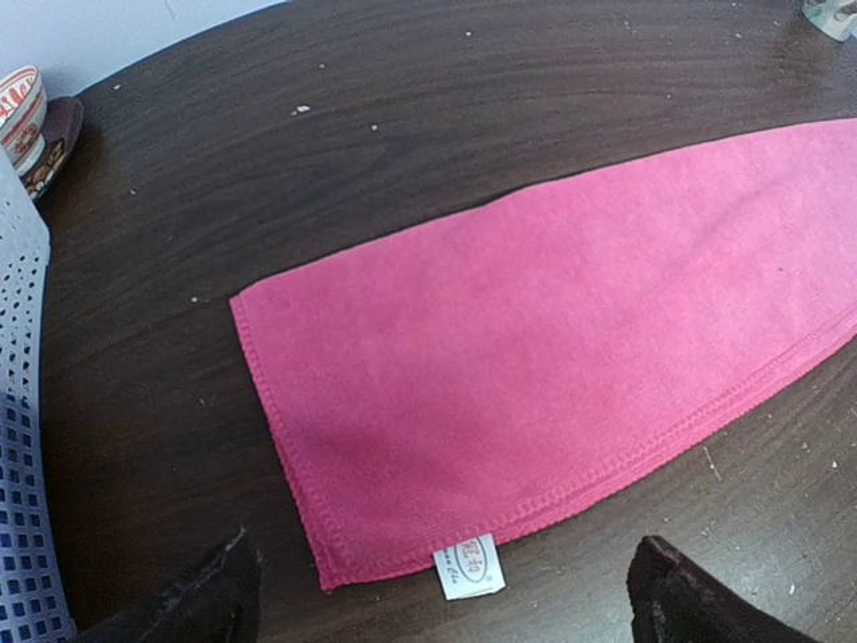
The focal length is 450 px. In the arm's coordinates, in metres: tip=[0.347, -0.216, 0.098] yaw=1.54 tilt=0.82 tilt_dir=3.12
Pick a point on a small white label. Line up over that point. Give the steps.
Small white label: pixel (469, 565)
Going straight down, the gripper lands at: (446, 544)
Gap right in the image ~ 0.009 m
Gap up in the image ~ -0.010 m
Image right, in the arm's axes = (cos(yaw), sin(yaw)) = (cos(1.54), sin(1.54)) = (0.031, 1.000)
Image up, in the arm's axes = (-sin(yaw), cos(yaw)) = (-1.000, 0.031)
Move = gap right * image right + gap up * image up = 0.009 * (0.031, 1.000) + (-0.010) * (-1.000, 0.031) = (0.010, 0.009) m
New position = tip + move = (0.347, -0.216) + (0.010, 0.009) = (0.357, -0.207) m
Distance to move = sqrt(0.010**2 + 0.009**2) = 0.013 m
Lined up to begin with (within 0.02 m)? 0.013 < 0.02, so yes
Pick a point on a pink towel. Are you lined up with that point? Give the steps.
Pink towel: pixel (477, 371)
Going straight down, the gripper lands at: (446, 544)
Gap right in the image ~ 0.014 m
Gap up in the image ~ 0.072 m
Image right, in the arm's axes = (cos(yaw), sin(yaw)) = (cos(1.54), sin(1.54)) = (0.031, 1.000)
Image up, in the arm's axes = (-sin(yaw), cos(yaw)) = (-1.000, 0.031)
Move = gap right * image right + gap up * image up = 0.014 * (0.031, 1.000) + 0.072 * (-1.000, 0.031) = (-0.072, 0.016) m
New position = tip + move = (0.347, -0.216) + (-0.072, 0.016) = (0.275, -0.200) m
Distance to move = sqrt((-0.072)**2 + 0.016**2) = 0.074 m
Lined up (within 0.02 m)? 0.074 >= 0.02, so no
